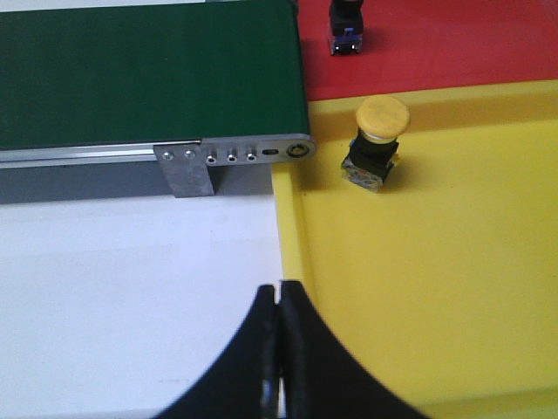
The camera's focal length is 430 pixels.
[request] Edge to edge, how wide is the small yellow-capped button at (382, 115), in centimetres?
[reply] 3.6 centimetres
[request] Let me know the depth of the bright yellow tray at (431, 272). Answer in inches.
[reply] 12.5 inches
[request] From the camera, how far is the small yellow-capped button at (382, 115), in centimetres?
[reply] 29.7 centimetres
